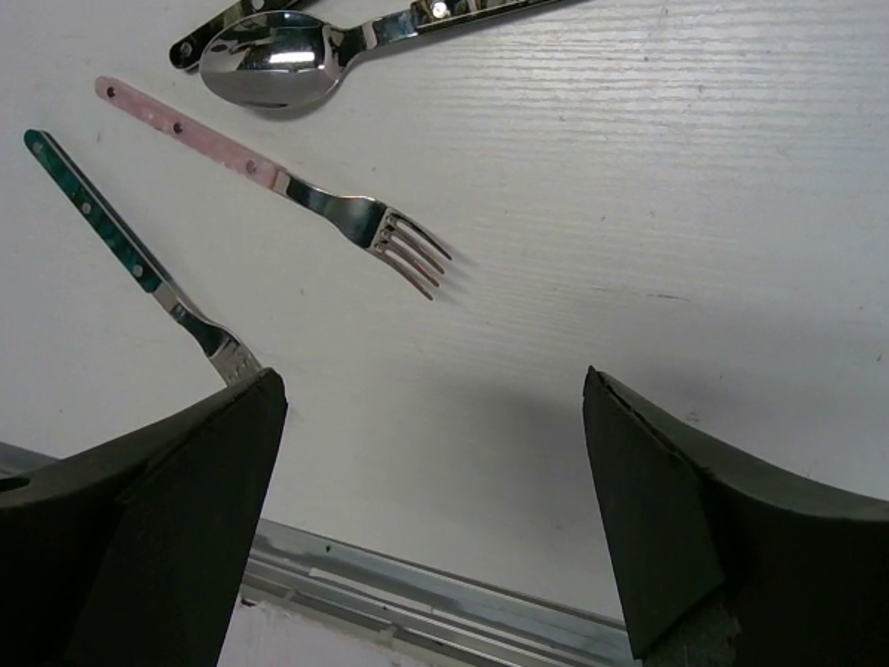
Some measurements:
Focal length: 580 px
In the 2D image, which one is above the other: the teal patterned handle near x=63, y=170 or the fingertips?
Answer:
The teal patterned handle near x=63, y=170 appears above the fingertips in the 2D image.
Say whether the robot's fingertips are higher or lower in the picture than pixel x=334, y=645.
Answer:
The robot's fingertips are higher in the picture.
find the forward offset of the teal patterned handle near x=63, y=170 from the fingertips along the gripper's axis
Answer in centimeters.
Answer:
Still 18 cm.
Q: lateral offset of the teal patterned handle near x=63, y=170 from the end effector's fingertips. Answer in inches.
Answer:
Best guess: 8 in to the left.
